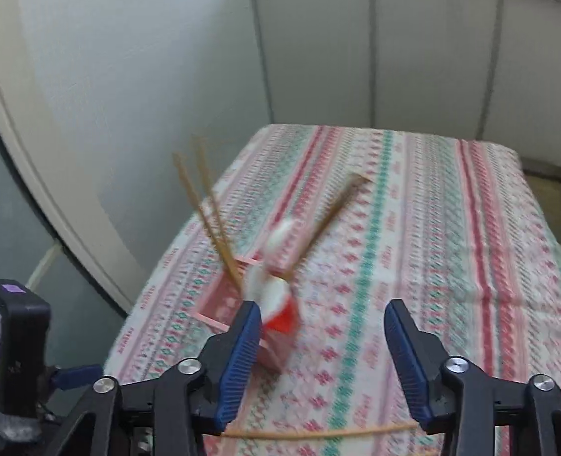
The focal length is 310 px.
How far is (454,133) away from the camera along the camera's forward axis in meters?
0.93

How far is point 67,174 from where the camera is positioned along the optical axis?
0.33 metres

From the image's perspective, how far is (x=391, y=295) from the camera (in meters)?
0.35

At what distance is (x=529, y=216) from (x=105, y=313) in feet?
2.42

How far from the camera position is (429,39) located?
2.430 ft

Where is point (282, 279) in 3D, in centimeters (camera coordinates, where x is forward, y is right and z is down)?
(25.8, 0.1, 4.4)

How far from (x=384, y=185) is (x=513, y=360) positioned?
13.92 inches

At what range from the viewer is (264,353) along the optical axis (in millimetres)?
271

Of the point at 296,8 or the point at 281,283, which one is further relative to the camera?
the point at 296,8

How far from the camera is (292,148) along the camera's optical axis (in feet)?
2.06

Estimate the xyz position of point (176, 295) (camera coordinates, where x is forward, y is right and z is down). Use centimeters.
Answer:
(40.6, -14.8, 9.3)

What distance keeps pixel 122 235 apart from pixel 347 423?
55.4 cm

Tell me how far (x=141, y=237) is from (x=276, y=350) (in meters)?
0.50

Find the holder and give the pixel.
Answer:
(233, 302)

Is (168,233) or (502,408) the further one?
(168,233)

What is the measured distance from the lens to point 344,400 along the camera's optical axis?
278 millimetres

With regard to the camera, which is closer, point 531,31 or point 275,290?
point 275,290

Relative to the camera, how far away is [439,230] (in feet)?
1.36
